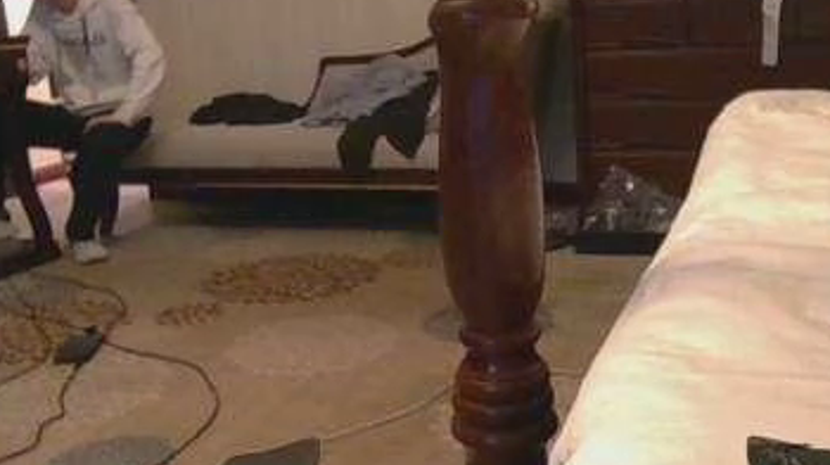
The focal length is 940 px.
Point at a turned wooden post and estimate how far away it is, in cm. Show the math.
Pixel: (480, 112)
Opposite edges: (442, 100), (532, 95)
Size in the image = sqrt((532 - 442)^2 + (100 - 95)^2) = 90 px
Real size ≈ 8.4 cm
Depth = focal length * real size / size in the image = 940 * 8.4 / 90 = 87.7 cm
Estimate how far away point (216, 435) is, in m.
1.938
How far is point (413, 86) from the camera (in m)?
3.660
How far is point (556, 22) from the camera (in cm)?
341.1
